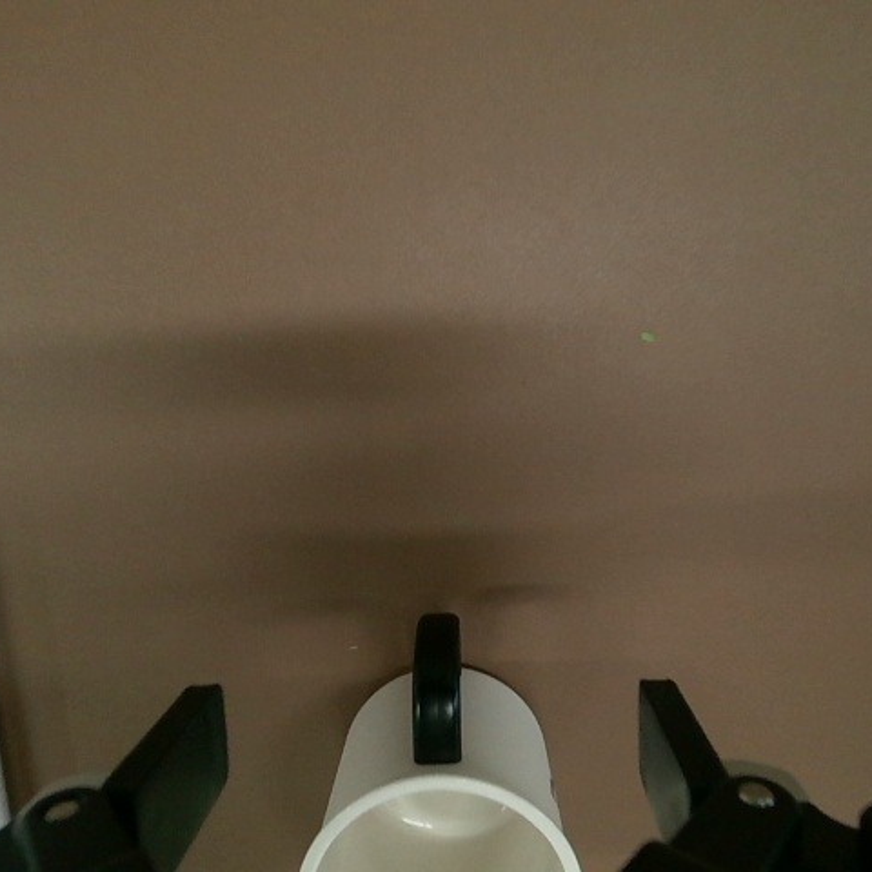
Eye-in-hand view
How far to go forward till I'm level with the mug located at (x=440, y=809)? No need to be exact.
Depth-wise, along the approach, the mug located at (x=440, y=809) lies in front of the fingers by 0.13 m.

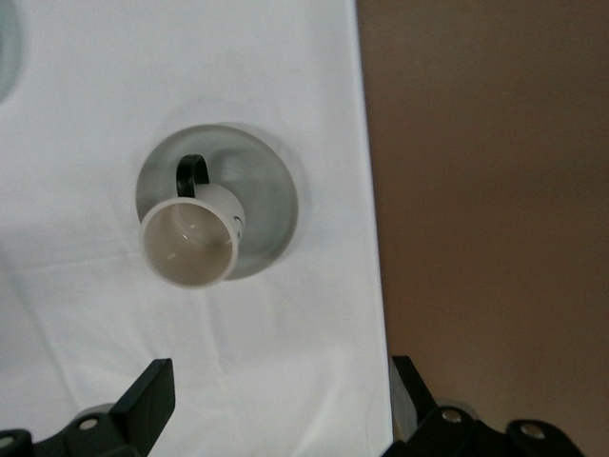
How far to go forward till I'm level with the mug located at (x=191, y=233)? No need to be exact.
Depth-wise, along the approach, the mug located at (x=191, y=233) lies in front of the fingers by 0.28 m.

